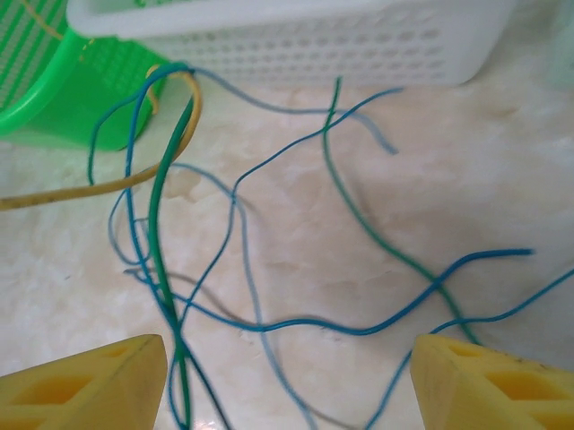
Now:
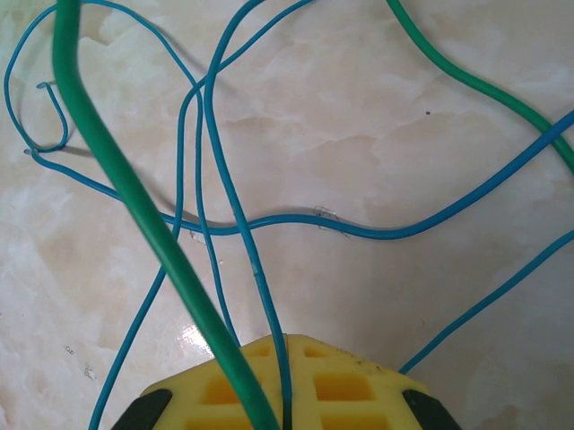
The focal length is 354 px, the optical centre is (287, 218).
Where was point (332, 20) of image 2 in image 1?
[335, 209]
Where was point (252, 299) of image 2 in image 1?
[277, 381]
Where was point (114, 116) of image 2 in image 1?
[194, 249]
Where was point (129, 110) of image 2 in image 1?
[205, 247]
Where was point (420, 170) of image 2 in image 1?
[383, 305]
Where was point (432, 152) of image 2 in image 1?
[390, 294]
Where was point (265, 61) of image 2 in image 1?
[294, 228]
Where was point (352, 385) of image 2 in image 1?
on the gripper
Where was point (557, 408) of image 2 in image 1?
out of view
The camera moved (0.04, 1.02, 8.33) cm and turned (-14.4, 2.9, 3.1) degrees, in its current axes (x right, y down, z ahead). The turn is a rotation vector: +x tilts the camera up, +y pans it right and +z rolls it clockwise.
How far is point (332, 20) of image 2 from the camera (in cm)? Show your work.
Match in image 1: (335, 209)
Lens distortion: small
Corrected for the turn = (335, 209) rotated by (14.4, -2.9, -3.1) degrees = (315, 116)
Disparity in y = 116 - 20 = 96 px
Pixels from centre = 116 - 218 = -102 px
Depth = (focal length * move down - pixels from centre * move ahead) / disparity = (354 * 1.02 - (-102) * 8.33) / 96 = (361.08 - (-849.66)) / 96 = 1210.74 / 96 = 12.6 cm
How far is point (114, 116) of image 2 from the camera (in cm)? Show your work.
Match in image 1: (194, 249)
Lens distortion: small
Corrected for the turn = (194, 249) rotated by (14.4, -2.9, -3.1) degrees = (173, 165)
Disparity in x = 173 - 114 = 59 px
Pixels from centre = 173 - 287 = -114 px
Depth = (focal length * move right - pixels from centre * move ahead) / disparity = (354 * 0.04 - (-114) * 8.33) / 59 = (14.16 - (-949.62)) / 59 = 963.78 / 59 = 16.3 cm
